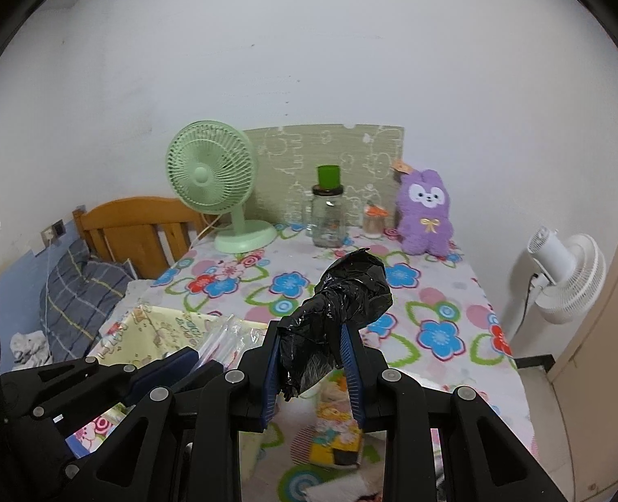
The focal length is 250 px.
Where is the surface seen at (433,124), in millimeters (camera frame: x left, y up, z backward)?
(-314, 327, -525)

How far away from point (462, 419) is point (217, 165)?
514mm

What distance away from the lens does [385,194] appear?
64.5 cm

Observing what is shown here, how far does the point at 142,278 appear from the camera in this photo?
95.5cm

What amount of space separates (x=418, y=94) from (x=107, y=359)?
0.788m

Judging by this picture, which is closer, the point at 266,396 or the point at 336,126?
the point at 266,396

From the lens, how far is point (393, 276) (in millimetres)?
475

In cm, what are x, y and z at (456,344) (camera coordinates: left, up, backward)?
(-22.1, -13.7, -30.8)

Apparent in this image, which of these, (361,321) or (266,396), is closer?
(266,396)

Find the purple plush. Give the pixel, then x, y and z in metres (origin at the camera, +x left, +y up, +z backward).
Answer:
(425, 212), at (-0.264, 0.089, -0.520)

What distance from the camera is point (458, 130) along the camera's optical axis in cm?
51.3

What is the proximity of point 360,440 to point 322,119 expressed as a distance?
0.656m

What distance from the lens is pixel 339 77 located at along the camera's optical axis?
20.42 inches

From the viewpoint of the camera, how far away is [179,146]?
44.7 centimetres

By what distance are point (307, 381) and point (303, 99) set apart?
2.116 ft

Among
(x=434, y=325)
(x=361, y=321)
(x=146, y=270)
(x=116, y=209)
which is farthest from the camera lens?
(x=146, y=270)

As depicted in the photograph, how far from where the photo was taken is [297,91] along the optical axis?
0.555 m

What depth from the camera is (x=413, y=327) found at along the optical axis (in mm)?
350
